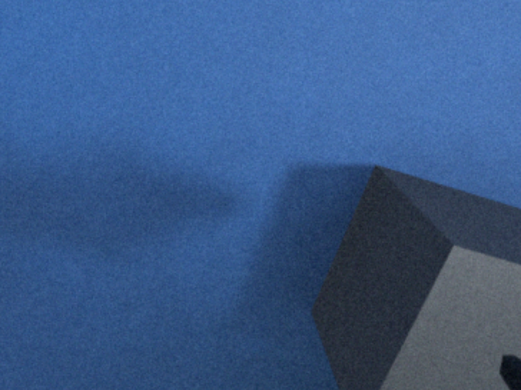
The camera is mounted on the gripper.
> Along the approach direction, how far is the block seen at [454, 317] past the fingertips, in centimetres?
2.9
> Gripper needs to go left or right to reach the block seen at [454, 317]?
right
